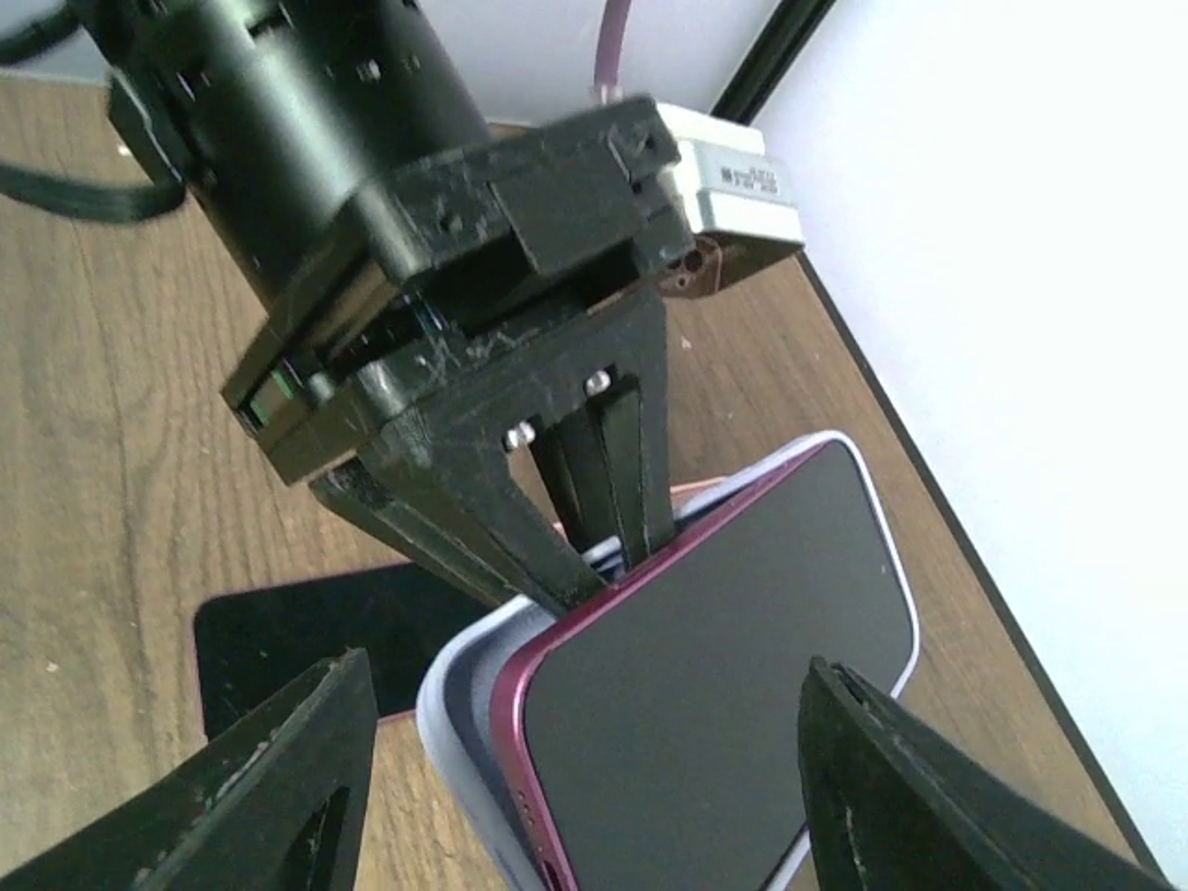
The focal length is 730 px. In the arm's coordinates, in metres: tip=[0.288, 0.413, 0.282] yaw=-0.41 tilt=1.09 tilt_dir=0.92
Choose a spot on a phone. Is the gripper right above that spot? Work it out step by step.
Phone: pixel (645, 713)
Going straight down, the gripper lands at: (538, 743)
Error right in the image: about 0.021 m
Error up in the image: about 0.008 m
Image right, in the arm's axes = (cos(yaw), sin(yaw)) = (cos(-0.41), sin(-0.41)) = (0.917, -0.399)
Image up, in the arm's axes = (-sin(yaw), cos(yaw)) = (0.399, 0.917)
Move = error right * image right + error up * image up = 0.021 * (0.917, -0.399) + 0.008 * (0.399, 0.917) = (0.022, -0.001) m
New position = tip + move = (0.288, 0.413) + (0.022, -0.001) = (0.310, 0.412) m
Distance to move = sqrt(0.022^2 + (-0.001)^2) = 0.022 m
Lined up (within 0.02 m)? 0.022 >= 0.02, so no
